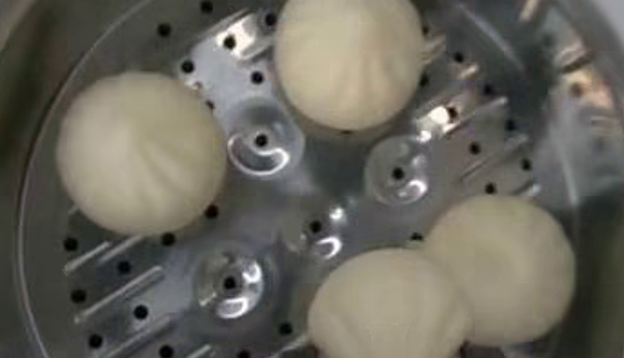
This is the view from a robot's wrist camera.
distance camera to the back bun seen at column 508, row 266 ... 26.2 centimetres
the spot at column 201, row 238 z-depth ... 29.9 centimetres
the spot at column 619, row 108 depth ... 25.4 centimetres
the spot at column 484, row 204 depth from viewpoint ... 28.1 centimetres
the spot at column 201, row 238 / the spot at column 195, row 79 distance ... 8.1 centimetres
